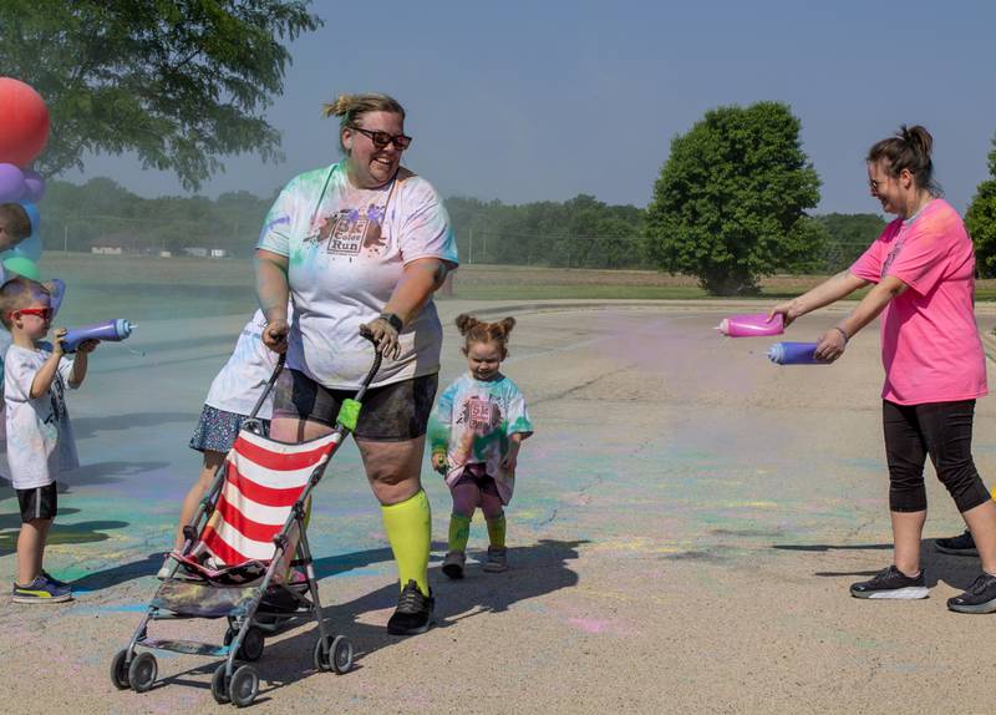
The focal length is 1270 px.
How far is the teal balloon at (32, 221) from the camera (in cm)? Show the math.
Edges: (27, 201), (36, 234)
Physical size ≈ 18.1 cm
Apparent size = √((36 − 27)² + (234 − 201)²) = 34 px
Distance = focal length × physical size ÷ apparent size = 1270 × 18.1 ÷ 34 = 676.1 cm
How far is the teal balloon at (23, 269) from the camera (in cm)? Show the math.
Edges: (2, 263), (38, 269)
Physical size ≈ 19.1 cm
Apparent size = √((38 − 2)² + (269 − 263)²) = 36 px
Distance = focal length × physical size ÷ apparent size = 1270 × 19.1 ÷ 36 = 673.8 cm
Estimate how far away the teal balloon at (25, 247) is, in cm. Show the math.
Edges: (8, 254), (41, 254)
Physical size ≈ 17.4 cm
Apparent size = 41 − 8 = 33 px
Distance = focal length × physical size ÷ apparent size = 1270 × 17.4 ÷ 33 = 669.6 cm
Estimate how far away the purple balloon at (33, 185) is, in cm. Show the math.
Edges: (33, 170), (33, 202)
Physical size ≈ 17.3 cm
Apparent size = 202 − 170 = 32 px
Distance = focal length × physical size ÷ apparent size = 1270 × 17.3 ÷ 32 = 686.6 cm
